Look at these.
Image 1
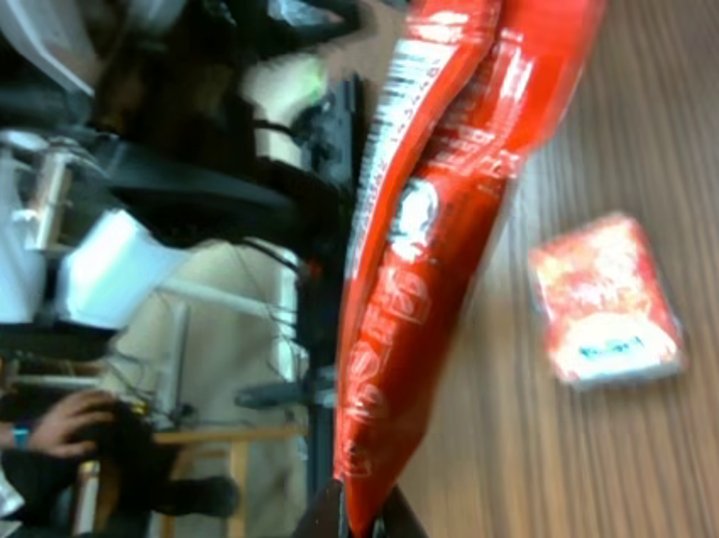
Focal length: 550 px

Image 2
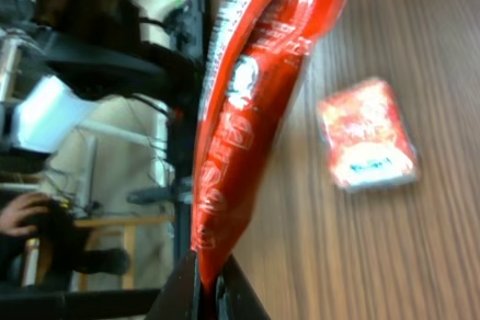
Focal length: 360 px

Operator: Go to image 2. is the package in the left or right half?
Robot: right
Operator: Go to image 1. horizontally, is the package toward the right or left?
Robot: right
